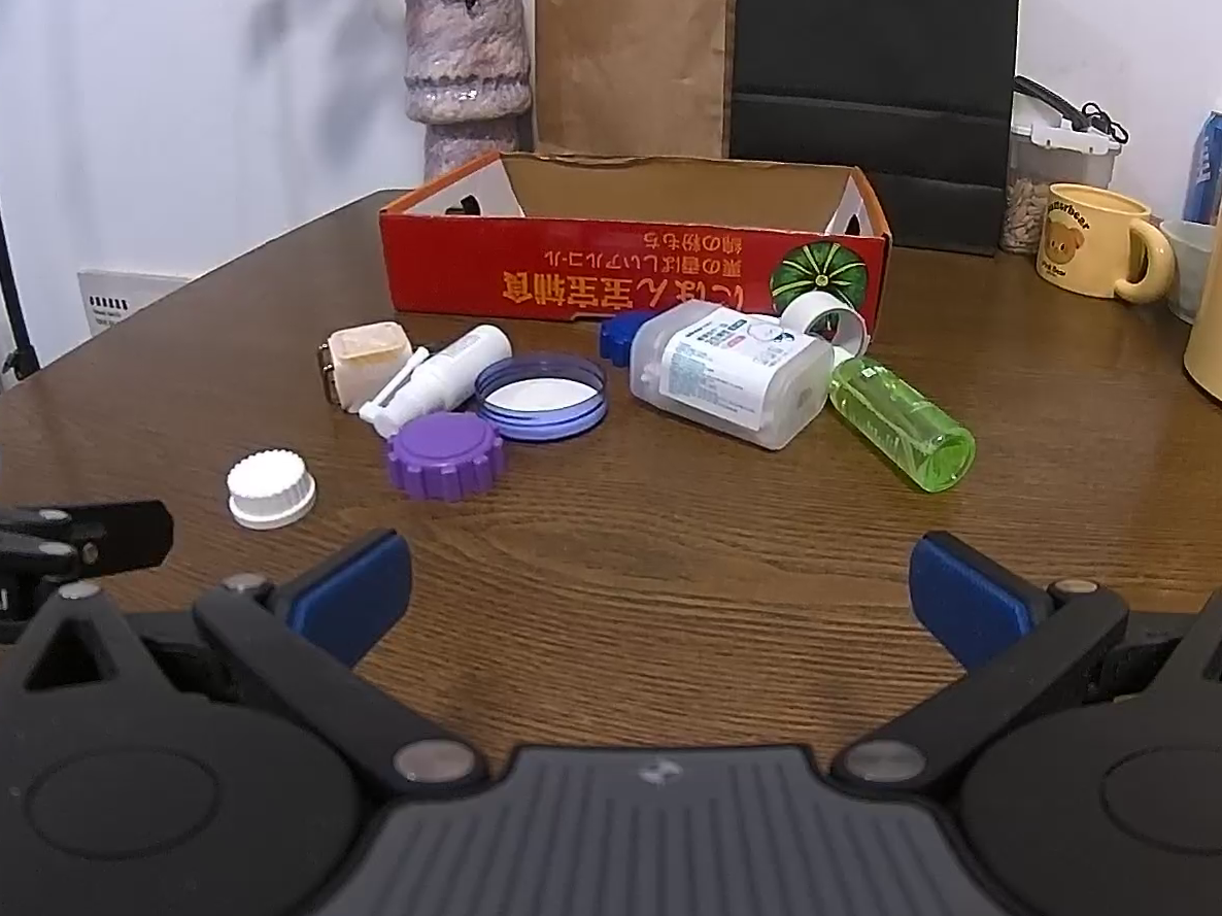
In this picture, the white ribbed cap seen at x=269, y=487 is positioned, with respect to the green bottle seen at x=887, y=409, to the left.
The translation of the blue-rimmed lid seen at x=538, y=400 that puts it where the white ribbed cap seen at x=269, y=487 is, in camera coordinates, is 10 cm to the left, 3 cm down and 10 cm back.
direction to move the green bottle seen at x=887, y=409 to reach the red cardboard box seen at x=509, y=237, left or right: left
